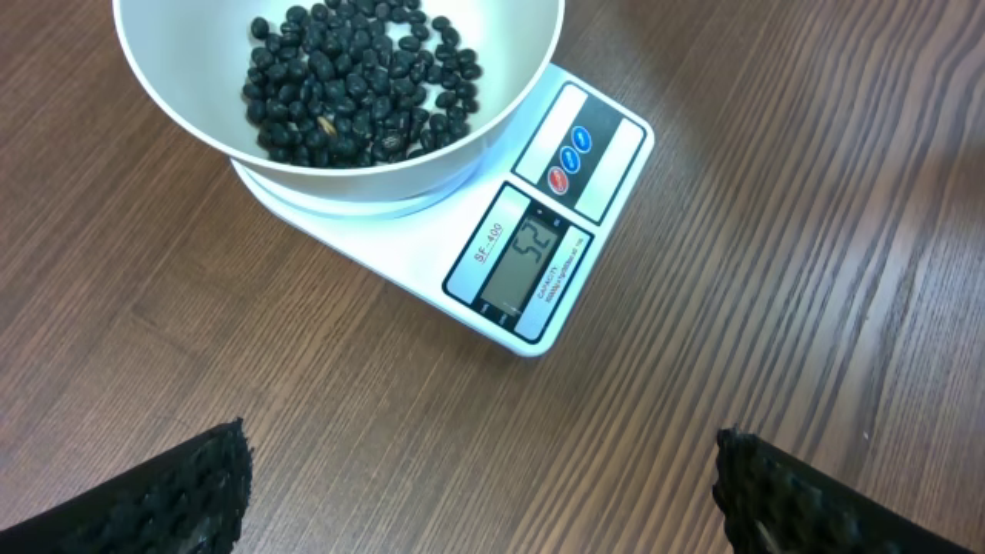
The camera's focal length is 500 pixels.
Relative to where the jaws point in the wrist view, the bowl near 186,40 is 7 cm up.
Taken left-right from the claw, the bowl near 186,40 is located 13 cm left.
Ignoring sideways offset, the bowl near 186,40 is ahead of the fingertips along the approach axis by 16 cm.
